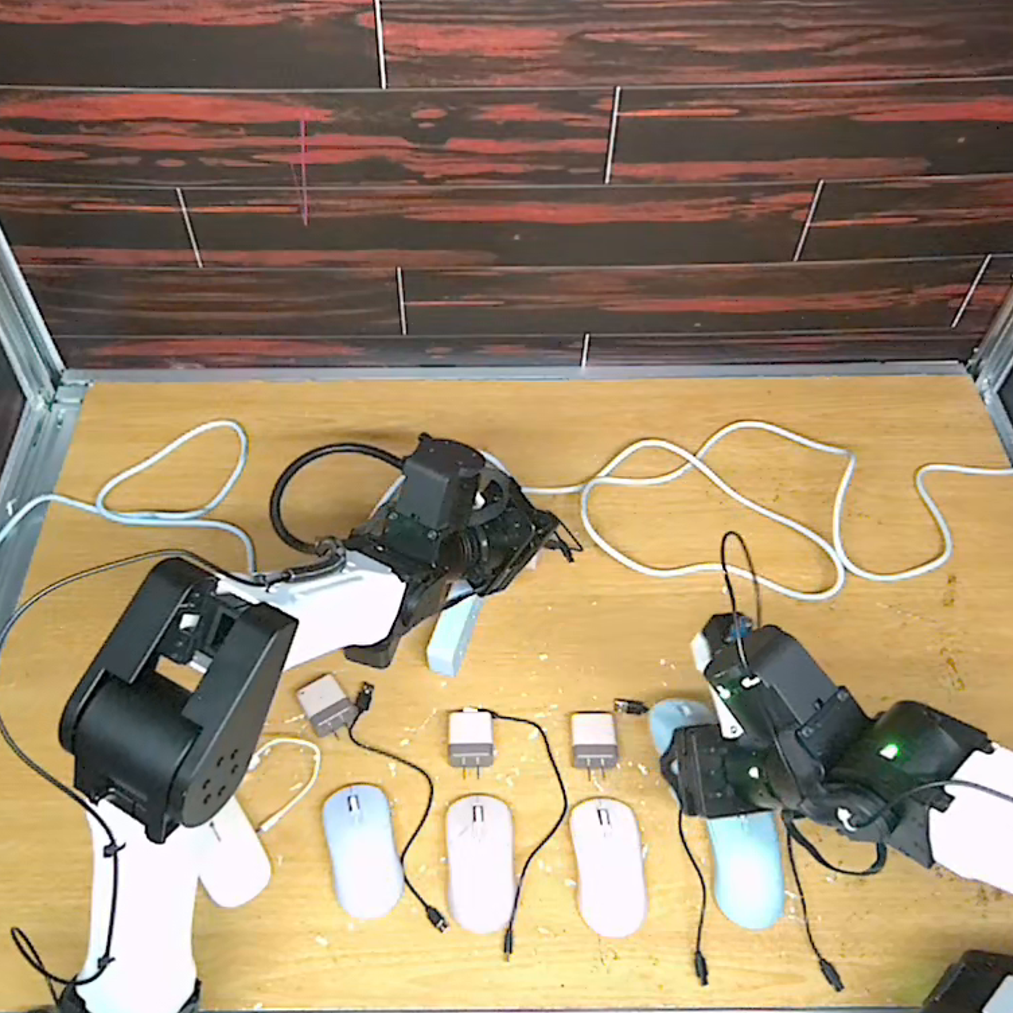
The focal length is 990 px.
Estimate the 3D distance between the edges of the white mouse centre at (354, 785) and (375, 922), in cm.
11.1
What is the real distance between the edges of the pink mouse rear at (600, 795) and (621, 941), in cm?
11.7
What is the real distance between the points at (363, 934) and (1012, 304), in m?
0.990
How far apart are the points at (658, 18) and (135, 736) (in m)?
0.751
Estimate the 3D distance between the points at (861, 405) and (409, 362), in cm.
56.5
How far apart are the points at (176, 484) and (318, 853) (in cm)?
45.7
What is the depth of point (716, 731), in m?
0.739
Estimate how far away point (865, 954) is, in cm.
81.1
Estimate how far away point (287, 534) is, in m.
0.868
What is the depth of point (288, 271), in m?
1.126
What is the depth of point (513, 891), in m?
0.831
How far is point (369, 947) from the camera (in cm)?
81.9
